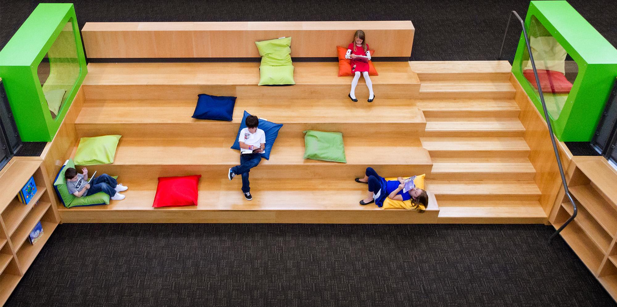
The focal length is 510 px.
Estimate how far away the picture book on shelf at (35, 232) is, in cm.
501.6
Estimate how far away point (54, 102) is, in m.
5.260
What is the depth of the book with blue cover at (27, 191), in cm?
480.1
